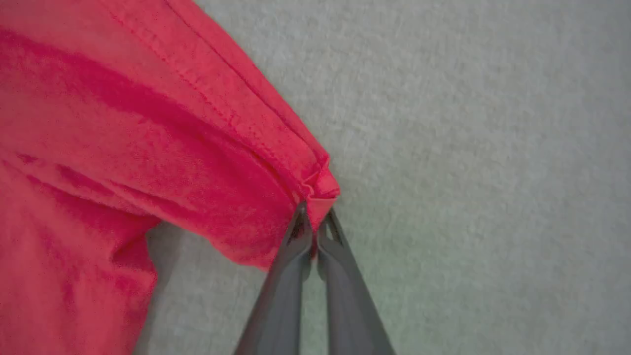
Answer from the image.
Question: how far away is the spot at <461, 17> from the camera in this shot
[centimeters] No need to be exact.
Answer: The depth is 10 centimeters.

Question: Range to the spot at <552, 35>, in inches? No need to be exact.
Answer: Estimated at 4 inches.

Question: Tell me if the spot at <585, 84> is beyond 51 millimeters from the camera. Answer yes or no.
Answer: Yes

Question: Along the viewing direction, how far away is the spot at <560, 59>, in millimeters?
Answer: 107 millimeters, roughly.

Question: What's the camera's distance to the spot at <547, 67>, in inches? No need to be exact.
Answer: About 4 inches from the camera.

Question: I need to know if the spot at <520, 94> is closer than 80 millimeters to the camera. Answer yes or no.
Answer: No

